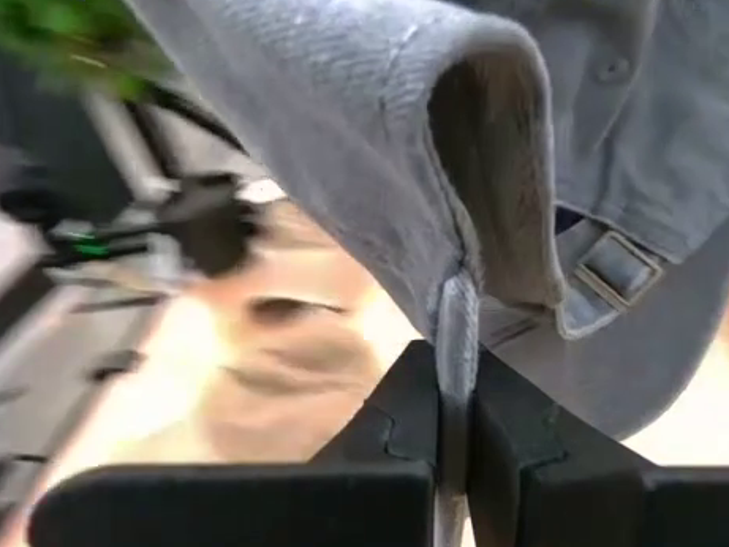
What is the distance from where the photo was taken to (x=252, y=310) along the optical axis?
1.938 ft

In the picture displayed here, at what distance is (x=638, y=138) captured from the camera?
14.3 cm

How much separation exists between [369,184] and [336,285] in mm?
437

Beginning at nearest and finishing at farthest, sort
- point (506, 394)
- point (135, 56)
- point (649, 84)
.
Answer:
point (506, 394) < point (649, 84) < point (135, 56)

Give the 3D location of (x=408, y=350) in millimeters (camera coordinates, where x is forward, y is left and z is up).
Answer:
(97, -9, -15)

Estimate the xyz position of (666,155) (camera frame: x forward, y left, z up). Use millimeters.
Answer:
(142, -87, 34)

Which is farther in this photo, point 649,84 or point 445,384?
point 649,84

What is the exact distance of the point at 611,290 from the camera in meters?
0.14

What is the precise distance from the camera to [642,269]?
14.4cm

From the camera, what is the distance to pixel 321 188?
10.9cm

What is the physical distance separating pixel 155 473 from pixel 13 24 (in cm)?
55.1

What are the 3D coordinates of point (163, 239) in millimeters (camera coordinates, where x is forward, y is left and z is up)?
(657, 253, 43)

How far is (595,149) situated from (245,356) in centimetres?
34.2

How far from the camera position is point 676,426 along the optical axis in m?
0.32

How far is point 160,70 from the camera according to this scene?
0.56m

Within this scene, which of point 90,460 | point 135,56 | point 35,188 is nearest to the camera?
point 90,460

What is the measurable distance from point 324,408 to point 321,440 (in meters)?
0.02

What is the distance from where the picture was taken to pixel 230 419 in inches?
14.60

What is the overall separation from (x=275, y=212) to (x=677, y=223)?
1.771 ft

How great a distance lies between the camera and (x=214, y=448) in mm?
366

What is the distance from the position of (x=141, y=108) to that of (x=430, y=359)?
61.3 cm

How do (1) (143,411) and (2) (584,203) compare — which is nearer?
(2) (584,203)

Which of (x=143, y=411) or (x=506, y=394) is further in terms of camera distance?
(x=143, y=411)
